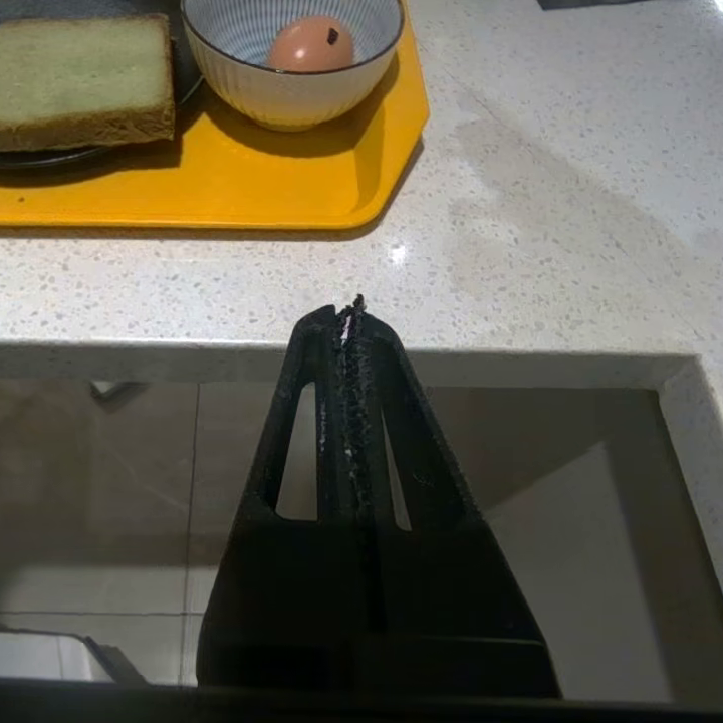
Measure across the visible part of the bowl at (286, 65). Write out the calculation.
Actual size ≈ 9.7 cm
Edge pixels: (198, 65), (389, 65)
Size in the image = 389 - 198 = 191 px
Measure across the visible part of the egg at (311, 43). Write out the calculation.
Actual size ≈ 4.3 cm
Edge pixels: (273, 43), (352, 43)
Size in the image = 352 - 273 = 79 px
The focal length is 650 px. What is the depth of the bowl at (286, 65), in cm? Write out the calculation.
Depth = focal length · actual size / size in the image = 650 · 9.7 / 191 = 33.0 cm
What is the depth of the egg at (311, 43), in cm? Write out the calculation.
Depth = focal length · actual size / size in the image = 650 · 4.3 / 79 = 35.4 cm
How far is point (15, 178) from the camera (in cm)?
34.8
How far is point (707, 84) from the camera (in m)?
0.426
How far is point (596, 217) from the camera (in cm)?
36.2
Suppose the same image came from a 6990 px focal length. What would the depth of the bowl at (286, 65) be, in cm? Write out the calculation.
Depth = focal length · actual size / size in the image = 6990 · 9.7 / 191 = 355.0 cm
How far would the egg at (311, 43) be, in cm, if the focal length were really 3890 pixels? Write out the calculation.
Depth = focal length · actual size / size in the image = 3890 · 4.3 / 79 = 211.7 cm
